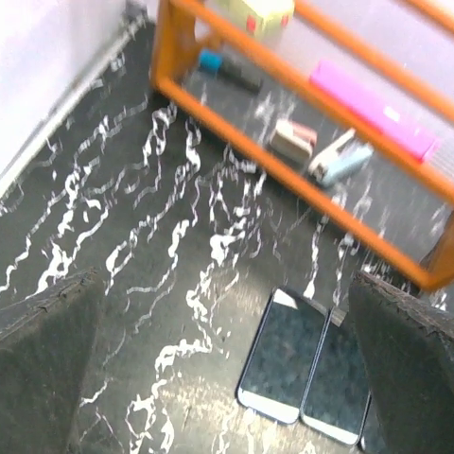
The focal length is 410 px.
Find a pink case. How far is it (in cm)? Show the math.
Location: (335, 82)
Endpoints: (317, 68), (431, 151)
Apparent span = sqrt((431 - 317)**2 + (151 - 68)**2) = 141 px
Real span ~ 15.6 cm
Distance from the camera = focal length * real span / apparent span = 410 * 15.6 / 141 = 45.4 cm
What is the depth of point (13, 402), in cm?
8.9
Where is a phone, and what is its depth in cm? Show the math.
Location: (273, 382)
Endpoints: (264, 413), (303, 296)
Apparent span = sqrt((303 - 264)**2 + (413 - 296)**2) = 123 px
Real span ~ 14.3 cm
Distance from the camera = focal length * real span / apparent span = 410 * 14.3 / 123 = 47.7 cm
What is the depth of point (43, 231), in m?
0.462
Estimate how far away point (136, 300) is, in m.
0.453
